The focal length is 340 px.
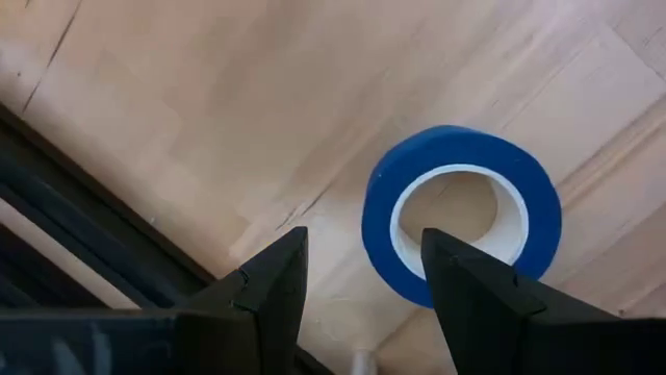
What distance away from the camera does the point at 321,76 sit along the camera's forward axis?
0.425 feet

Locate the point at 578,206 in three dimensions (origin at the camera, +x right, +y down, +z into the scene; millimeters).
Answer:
(95, 6, 130)

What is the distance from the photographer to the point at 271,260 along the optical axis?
80 mm

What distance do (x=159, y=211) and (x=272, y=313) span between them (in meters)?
0.112

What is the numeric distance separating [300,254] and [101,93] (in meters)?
0.121

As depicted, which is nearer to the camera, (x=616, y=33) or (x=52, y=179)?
(x=616, y=33)

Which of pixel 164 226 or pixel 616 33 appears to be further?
pixel 164 226

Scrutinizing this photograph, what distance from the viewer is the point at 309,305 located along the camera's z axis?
6.22 inches

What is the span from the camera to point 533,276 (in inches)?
4.55

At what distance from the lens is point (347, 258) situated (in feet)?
0.489

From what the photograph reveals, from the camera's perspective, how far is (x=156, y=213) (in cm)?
15.5

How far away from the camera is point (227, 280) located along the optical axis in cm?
7.1

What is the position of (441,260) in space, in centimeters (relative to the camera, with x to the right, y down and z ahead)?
(2.8, 1.9, 8.9)

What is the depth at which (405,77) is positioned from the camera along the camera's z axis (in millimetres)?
126

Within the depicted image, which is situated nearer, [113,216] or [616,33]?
[616,33]

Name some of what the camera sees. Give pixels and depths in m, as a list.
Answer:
- roll (460,216): 0.137 m

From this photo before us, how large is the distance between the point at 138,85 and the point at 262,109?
54 millimetres

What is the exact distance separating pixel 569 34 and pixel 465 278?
97 millimetres
